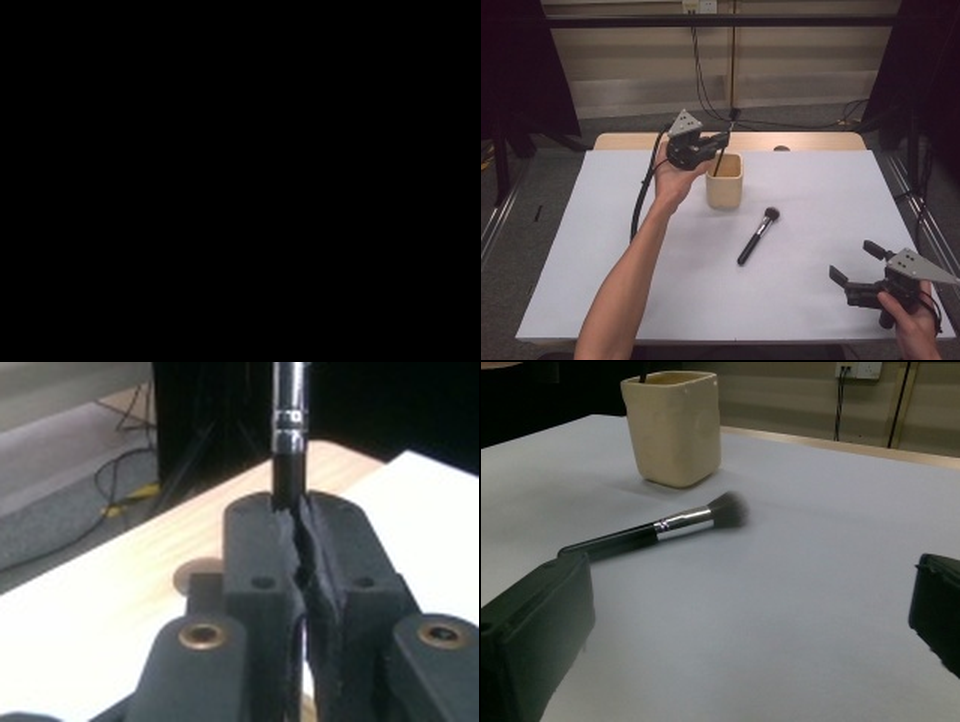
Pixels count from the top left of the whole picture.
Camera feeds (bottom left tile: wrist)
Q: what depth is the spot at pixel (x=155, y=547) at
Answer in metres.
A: Somewhere near 0.443 m.
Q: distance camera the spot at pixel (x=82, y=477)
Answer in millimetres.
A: Estimated at 1833 mm.
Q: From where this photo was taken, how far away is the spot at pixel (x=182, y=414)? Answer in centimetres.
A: It's about 146.4 cm away.
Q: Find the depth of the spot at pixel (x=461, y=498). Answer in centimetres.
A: It's 47.9 cm away.
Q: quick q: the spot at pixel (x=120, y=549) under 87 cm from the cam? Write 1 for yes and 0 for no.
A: 1
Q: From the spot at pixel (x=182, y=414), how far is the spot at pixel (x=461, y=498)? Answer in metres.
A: Somewhere around 1.075 m.
